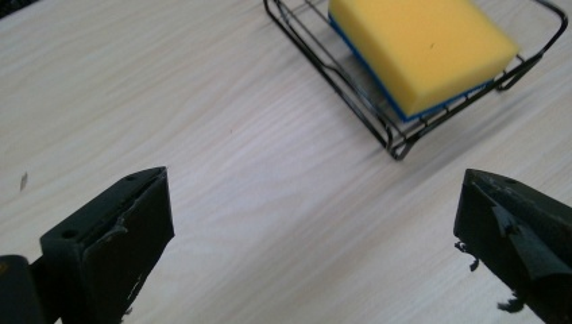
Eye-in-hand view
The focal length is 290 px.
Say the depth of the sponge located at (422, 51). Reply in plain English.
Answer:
Its depth is about 0.176 m.
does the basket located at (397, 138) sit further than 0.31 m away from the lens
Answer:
No
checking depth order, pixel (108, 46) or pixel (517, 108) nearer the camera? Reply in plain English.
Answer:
Looks like pixel (517, 108).
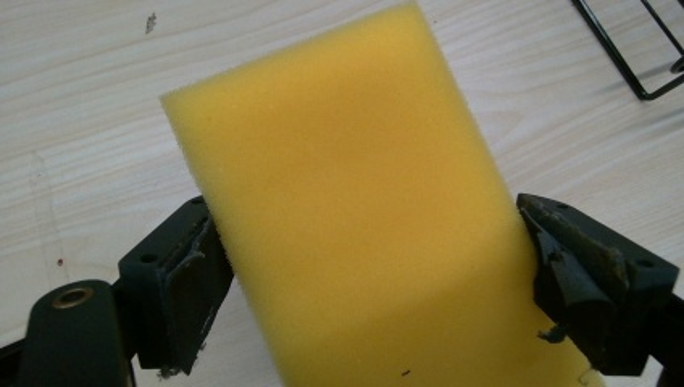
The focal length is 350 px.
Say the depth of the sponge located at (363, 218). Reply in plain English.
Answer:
Its depth is about 0.078 m.
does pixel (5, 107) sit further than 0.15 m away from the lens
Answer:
Yes
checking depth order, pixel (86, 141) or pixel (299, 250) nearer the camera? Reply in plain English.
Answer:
Looks like pixel (299, 250).
